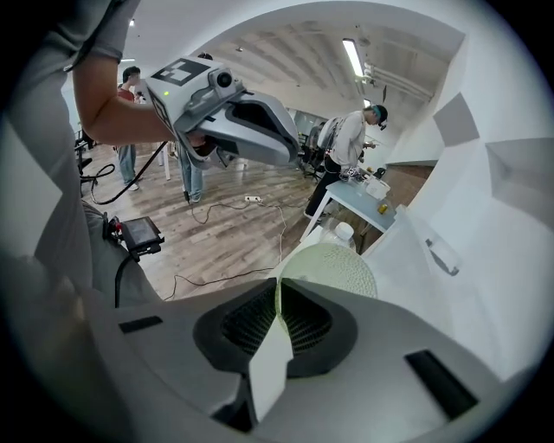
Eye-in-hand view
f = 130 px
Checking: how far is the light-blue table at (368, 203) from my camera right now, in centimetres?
approximately 114.2 centimetres
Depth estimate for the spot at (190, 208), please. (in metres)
approximately 1.415 metres
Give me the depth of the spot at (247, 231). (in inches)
approximately 55.9 inches
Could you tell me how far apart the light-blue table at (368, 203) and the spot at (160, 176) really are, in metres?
approximately 2.983 metres
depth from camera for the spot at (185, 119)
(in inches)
approximately 4.1 inches
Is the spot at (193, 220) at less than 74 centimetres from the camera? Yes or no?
no
